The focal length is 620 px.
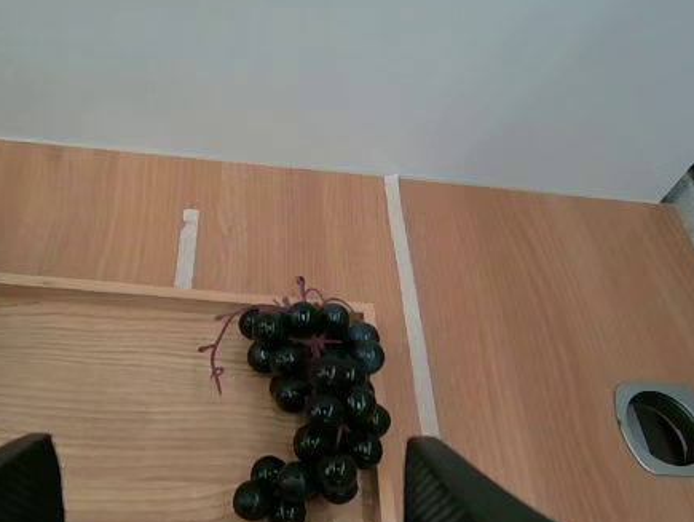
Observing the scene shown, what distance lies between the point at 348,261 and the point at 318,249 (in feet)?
0.081

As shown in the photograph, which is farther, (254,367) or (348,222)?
(348,222)

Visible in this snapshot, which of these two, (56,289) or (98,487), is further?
(56,289)

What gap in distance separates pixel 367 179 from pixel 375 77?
0.095 meters

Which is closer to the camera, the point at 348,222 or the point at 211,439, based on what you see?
the point at 211,439

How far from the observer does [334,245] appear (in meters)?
0.483

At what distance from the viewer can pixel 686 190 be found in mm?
589

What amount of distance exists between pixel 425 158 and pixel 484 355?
7.12 inches

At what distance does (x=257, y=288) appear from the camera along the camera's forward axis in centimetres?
44.1

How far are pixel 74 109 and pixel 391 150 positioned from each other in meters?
0.253

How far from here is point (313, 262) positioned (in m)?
0.467

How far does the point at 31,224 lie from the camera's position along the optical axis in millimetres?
435

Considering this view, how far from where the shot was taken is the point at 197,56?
441mm

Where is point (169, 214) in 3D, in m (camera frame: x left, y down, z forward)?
(0.135, -0.035, 0.467)

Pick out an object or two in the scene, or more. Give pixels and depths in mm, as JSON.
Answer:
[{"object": "grapes", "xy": [315, 409], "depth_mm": 319}, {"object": "tray", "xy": [61, 387], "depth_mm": 357}]

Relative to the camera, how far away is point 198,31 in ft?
1.396

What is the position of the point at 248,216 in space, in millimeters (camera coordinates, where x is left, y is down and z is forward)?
(77, -35, 482)

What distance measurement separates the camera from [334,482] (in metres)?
0.309
